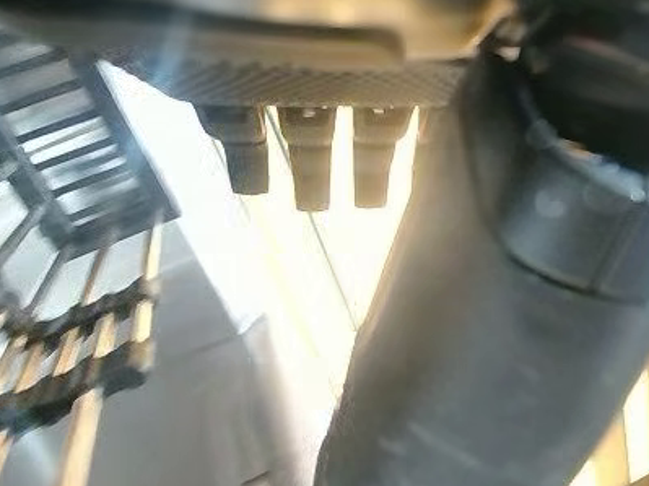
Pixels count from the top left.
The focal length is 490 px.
Input: How far away from the viewer does the spot at (371, 465) sit? [m] Reply in plain English.
Output: Depth: 0.068 m.
Input: How far is the spot at (100, 39) from me, looking through this camera? [m] Reply in plain English.
Output: Close to 0.062 m.
Input: How far is the spot at (130, 192) from the spot at (466, 301)? [m] Reply in plain English.
Output: Estimated: 0.345 m.
Input: What's the camera depth reading for the spot at (566, 173)? [m] Reply in plain English.
Output: About 0.043 m from the camera.
Input: Give me the range from the camera to the spot at (552, 468). [m] Reply in plain English.
Output: Somewhere near 0.059 m.
Input: Kindly provide the distance between the spot at (100, 39) and the spot at (566, 173). [m] Reply in plain English.
Output: ~0.054 m
Input: From the camera, how far is the spot at (130, 192)? [m] Reply in plain English.
Output: I'd say 0.361 m.
Input: How far does the spot at (371, 465) sit from the spot at (589, 441)? [m] Reply in plain English.
Output: ~0.029 m
